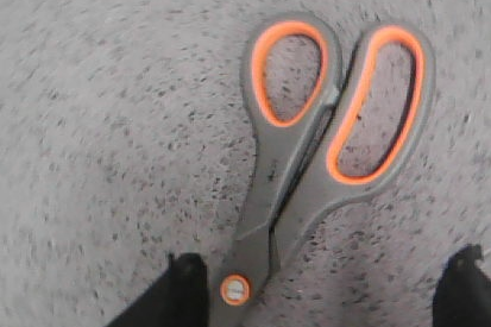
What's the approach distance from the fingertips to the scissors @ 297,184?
~10.4 centimetres
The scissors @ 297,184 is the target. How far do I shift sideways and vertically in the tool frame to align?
Left 0.8 centimetres / down 2.5 centimetres
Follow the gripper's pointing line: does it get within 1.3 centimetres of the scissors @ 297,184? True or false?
False
